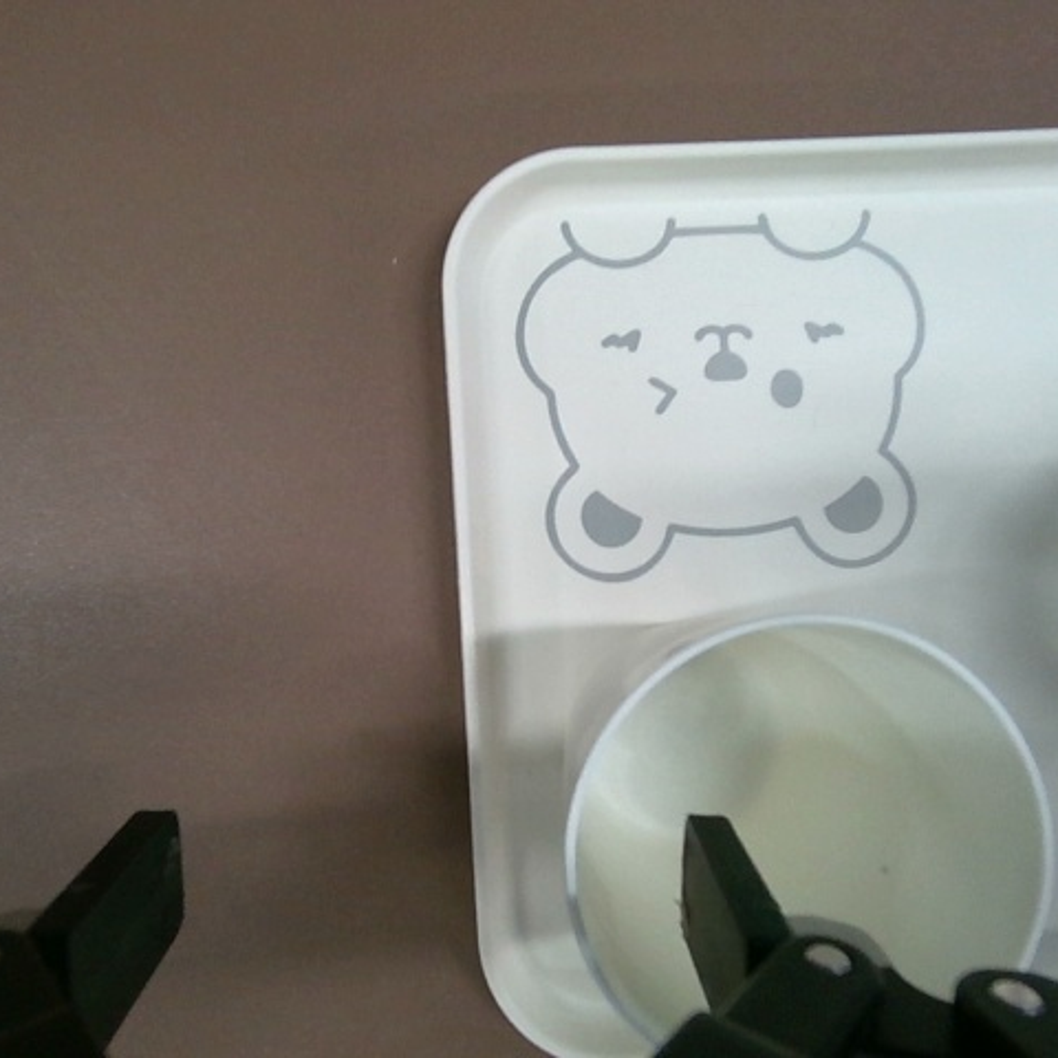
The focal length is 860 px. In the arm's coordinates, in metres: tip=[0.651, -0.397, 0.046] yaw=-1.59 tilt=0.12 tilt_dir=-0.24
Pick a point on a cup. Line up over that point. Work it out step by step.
Cup: pixel (871, 776)
Where the gripper would land: (439, 789)
Gap right in the image ≈ 0.102 m
Gap up in the image ≈ 0.006 m
Image right, in the arm's axes = (cos(yaw), sin(yaw)) = (cos(-1.59), sin(-1.59)) = (-0.019, -1.000)
Image up, in the arm's axes = (-sin(yaw), cos(yaw)) = (1.000, -0.019)
Move = gap right × image right + gap up × image up = 0.102 × (-0.019, -1.000) + 0.006 × (1.000, -0.019) = (0.004, -0.102) m
Goal = tip + move = (0.651, -0.397) + (0.004, -0.102) = (0.655, -0.499) m
Distance to move = √(0.004² + (-0.102)²) = 0.102 m
Lined up already (within 0.02 m)? 0.102 ≥ 0.02, so no
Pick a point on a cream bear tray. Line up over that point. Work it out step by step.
Cream bear tray: pixel (827, 375)
Where the gripper would land: (439, 789)
Gap right in the image ≈ 0.100 m
Gap up in the image ≈ 0.104 m
Image right, in the arm's axes = (cos(yaw), sin(yaw)) = (cos(-1.59), sin(-1.59)) = (-0.019, -1.000)
Image up, in the arm's axes = (-sin(yaw), cos(yaw)) = (1.000, -0.019)
Move = gap right × image right + gap up × image up = 0.100 × (-0.019, -1.000) + 0.104 × (1.000, -0.019) = (0.102, -0.102) m
Goal = tip + move = (0.651, -0.397) + (0.102, -0.102) = (0.753, -0.499) m
Distance to move = √(0.102² + (-0.102)²) = 0.144 m
Lined up already (within 0.02 m)? 0.144 ≥ 0.02, so no
